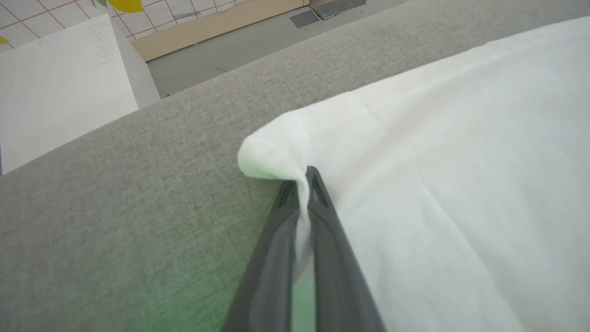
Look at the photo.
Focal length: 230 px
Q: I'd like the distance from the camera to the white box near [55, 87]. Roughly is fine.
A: About 36 centimeters.
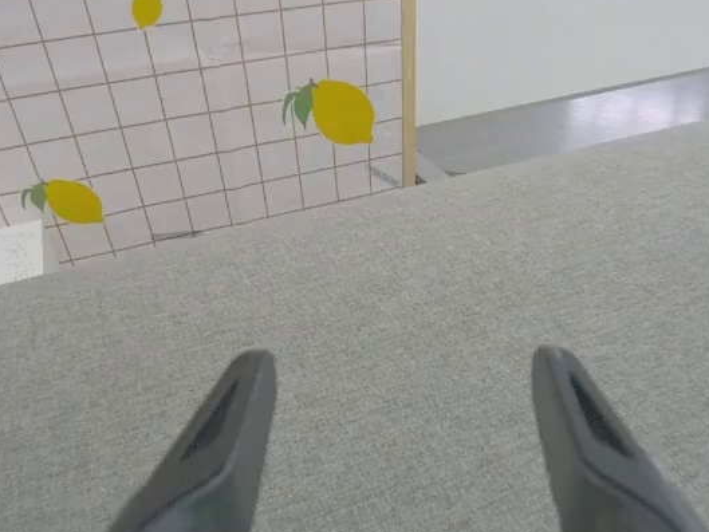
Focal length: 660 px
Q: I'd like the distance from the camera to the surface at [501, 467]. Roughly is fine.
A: About 19 centimeters.
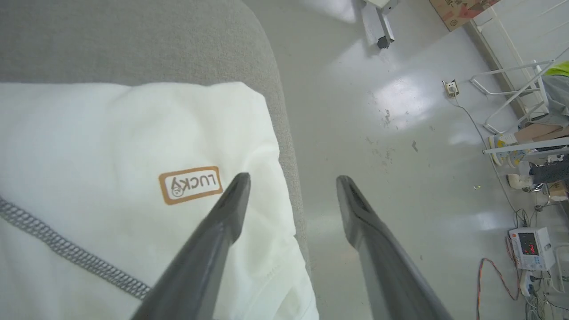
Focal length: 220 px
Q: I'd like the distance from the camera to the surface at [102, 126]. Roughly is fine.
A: About 15 centimeters.
